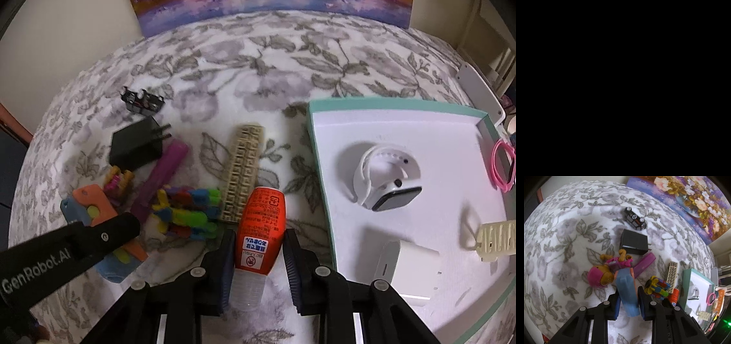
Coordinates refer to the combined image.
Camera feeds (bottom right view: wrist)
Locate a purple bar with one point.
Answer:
(645,263)

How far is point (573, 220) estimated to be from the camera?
141mm

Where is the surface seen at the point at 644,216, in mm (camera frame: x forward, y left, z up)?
(195, -47, 147)

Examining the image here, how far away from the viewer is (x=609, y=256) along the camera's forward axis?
133 mm

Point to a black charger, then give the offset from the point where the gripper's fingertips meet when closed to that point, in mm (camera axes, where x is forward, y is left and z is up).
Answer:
(634,242), offset (7, -10, 80)

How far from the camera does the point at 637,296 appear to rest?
0.300ft

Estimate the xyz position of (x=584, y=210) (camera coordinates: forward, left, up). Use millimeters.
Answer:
(146, 119, 152)

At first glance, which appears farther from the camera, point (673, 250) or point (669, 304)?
point (673, 250)

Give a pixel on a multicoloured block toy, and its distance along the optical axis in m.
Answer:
[657, 288], 0.124 m

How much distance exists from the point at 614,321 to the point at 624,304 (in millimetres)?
73

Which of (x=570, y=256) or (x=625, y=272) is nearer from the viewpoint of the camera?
(x=625, y=272)

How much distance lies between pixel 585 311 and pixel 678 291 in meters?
0.179

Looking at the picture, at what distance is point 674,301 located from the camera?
13.7cm

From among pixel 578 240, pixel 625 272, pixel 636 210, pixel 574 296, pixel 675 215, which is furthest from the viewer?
pixel 675 215

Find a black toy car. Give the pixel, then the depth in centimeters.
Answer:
(635, 218), 15.3 centimeters

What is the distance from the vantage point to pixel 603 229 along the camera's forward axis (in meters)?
0.157

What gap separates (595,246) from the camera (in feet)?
0.477

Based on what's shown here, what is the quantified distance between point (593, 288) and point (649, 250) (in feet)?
0.458

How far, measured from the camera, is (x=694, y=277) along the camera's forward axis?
0.202 meters

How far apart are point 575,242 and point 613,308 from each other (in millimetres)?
148

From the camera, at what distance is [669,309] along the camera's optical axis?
0.224ft
